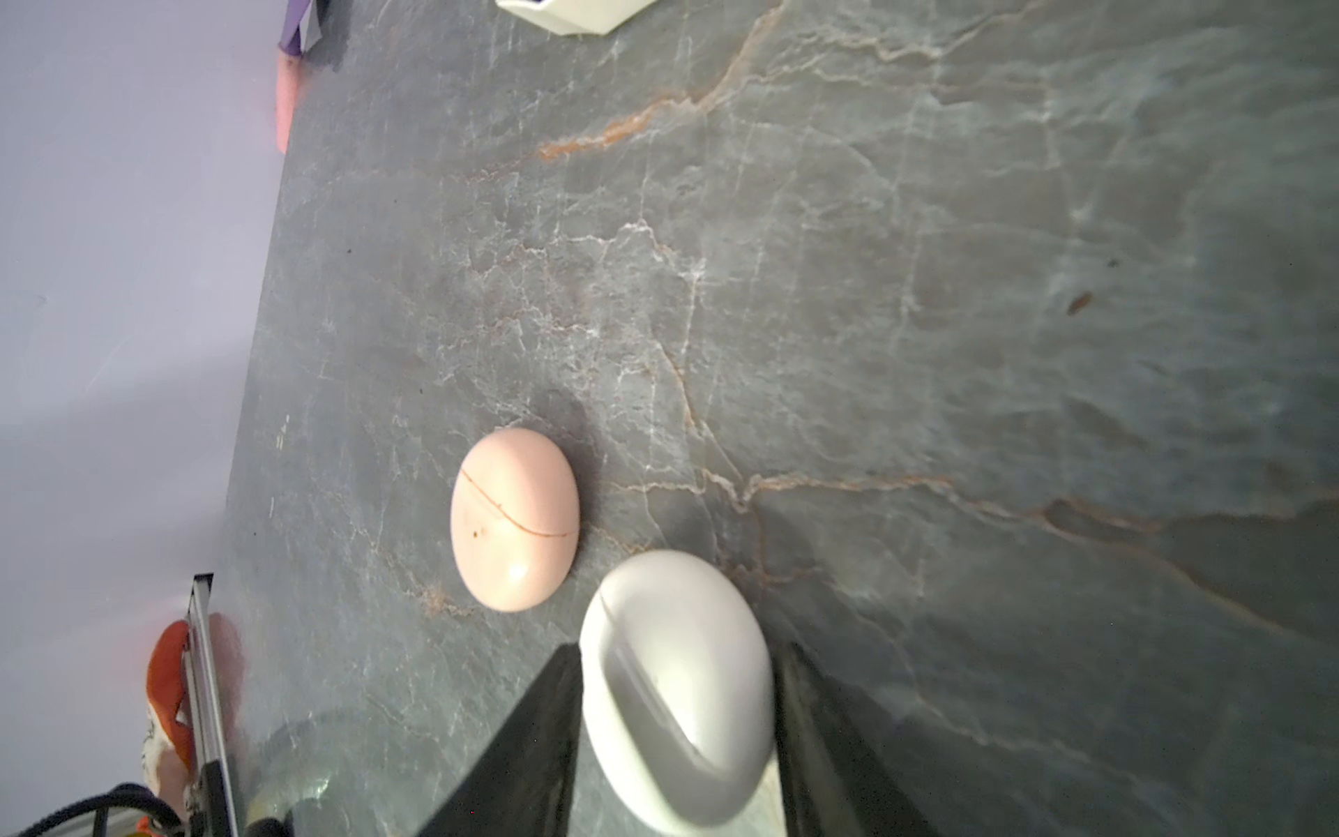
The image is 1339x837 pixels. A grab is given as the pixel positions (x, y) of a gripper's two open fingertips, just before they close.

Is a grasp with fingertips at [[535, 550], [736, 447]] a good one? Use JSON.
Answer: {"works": false, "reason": "finger_hits_object"}

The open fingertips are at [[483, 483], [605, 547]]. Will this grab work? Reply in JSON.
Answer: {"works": true}

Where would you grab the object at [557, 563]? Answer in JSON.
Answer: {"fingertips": [[528, 394], [543, 645]]}

